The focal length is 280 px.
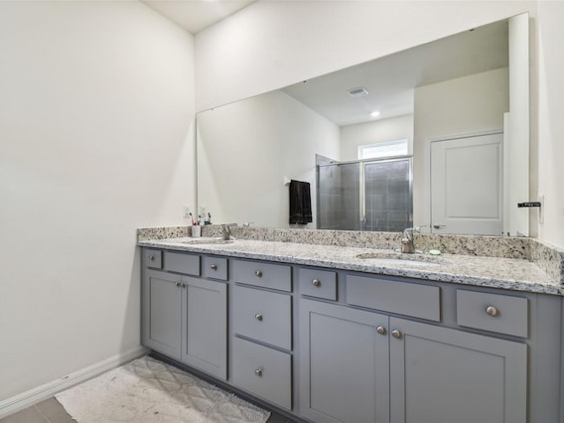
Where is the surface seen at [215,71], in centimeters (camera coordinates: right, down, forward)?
(-59, -125, 255)

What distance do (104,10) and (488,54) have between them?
248 cm

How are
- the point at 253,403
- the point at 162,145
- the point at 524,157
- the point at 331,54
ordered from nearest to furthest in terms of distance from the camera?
the point at 524,157 → the point at 253,403 → the point at 331,54 → the point at 162,145

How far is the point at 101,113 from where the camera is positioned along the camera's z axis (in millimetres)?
2016

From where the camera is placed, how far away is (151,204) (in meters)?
2.32

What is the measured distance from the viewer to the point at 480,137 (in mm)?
1465

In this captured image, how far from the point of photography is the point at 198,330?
183 centimetres

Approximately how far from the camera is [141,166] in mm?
2250

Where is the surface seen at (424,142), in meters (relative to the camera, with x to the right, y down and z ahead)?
(0.82, -0.40, 1.65)

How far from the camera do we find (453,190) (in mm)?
1537

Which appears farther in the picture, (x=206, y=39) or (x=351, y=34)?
(x=206, y=39)

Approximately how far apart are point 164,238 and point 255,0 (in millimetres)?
2071

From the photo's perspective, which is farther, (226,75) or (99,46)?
(226,75)

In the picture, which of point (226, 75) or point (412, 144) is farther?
point (226, 75)

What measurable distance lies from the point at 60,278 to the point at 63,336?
0.37 m

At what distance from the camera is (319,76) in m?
1.98

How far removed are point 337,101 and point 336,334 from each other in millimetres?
1472

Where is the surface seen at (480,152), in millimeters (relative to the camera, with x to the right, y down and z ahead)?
(1017, -303, 1469)

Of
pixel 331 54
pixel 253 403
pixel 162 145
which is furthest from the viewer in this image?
pixel 162 145

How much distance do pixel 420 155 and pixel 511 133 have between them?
0.41m

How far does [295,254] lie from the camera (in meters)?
1.49

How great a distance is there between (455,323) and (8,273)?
2.24m

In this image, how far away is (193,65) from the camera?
2.69 m
